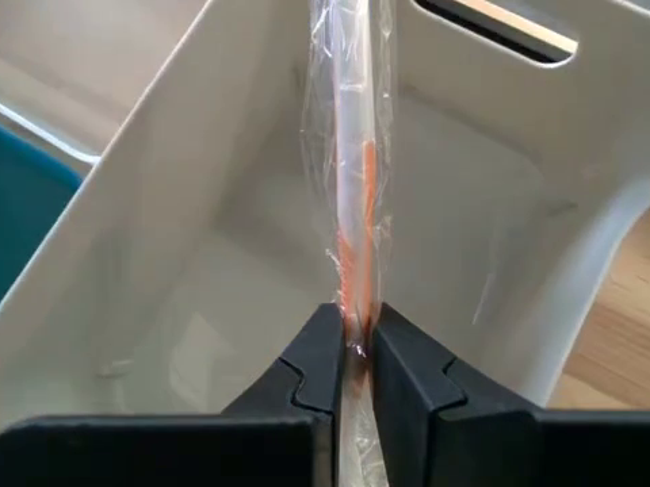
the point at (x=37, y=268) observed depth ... 10.6 cm.
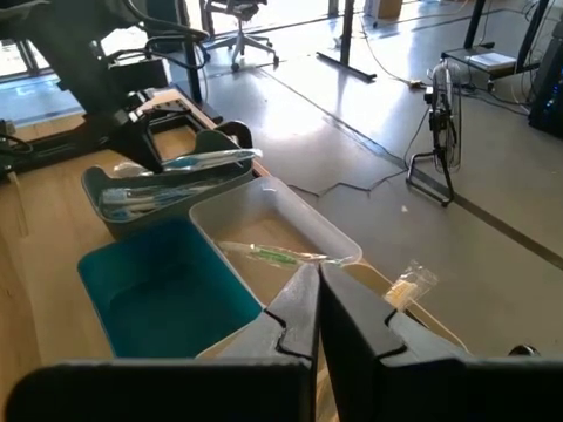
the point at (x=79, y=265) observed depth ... 39.2 cm.
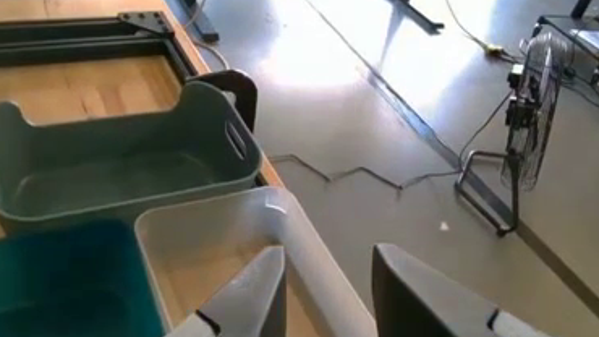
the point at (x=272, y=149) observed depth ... 200.5 cm.
